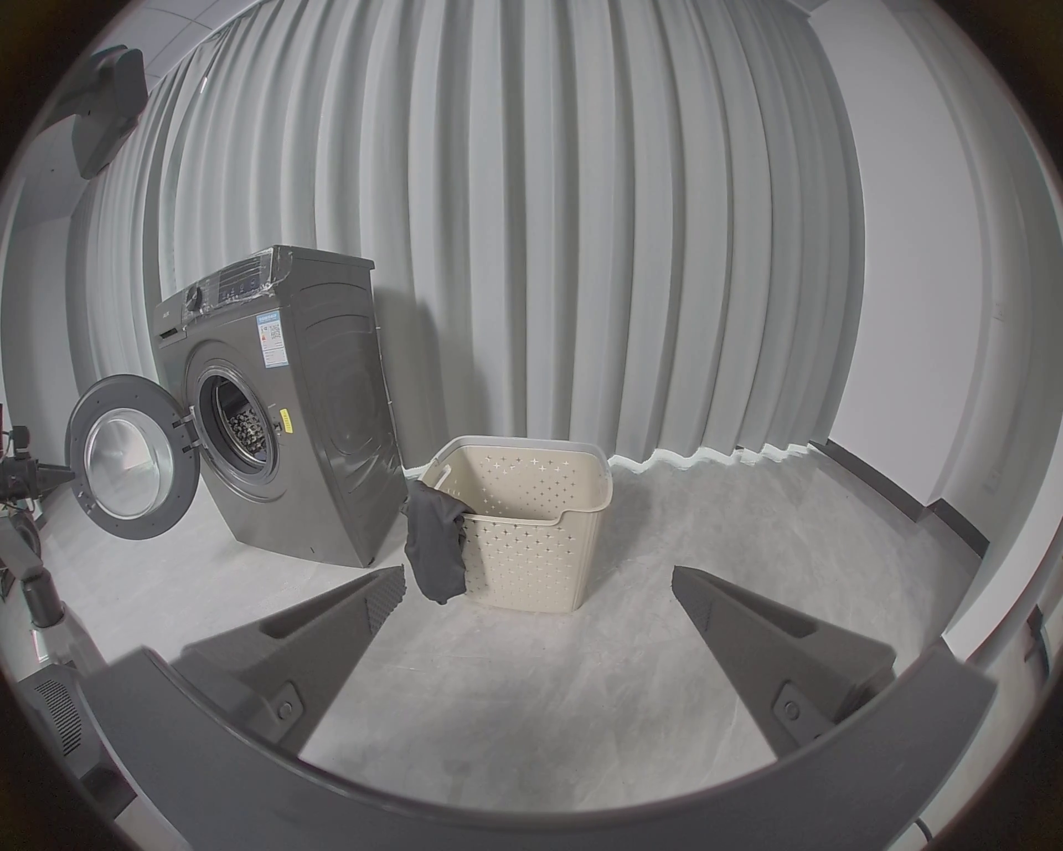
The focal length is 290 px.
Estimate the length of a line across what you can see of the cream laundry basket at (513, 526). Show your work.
Physical size ≈ 43.0 cm
Edges: (509, 609), (519, 438)
Size in the image = √((519 - 509)² + (609 - 438)²) = 171 px
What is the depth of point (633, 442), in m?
1.237
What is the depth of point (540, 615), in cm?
63.3
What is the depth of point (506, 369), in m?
1.066
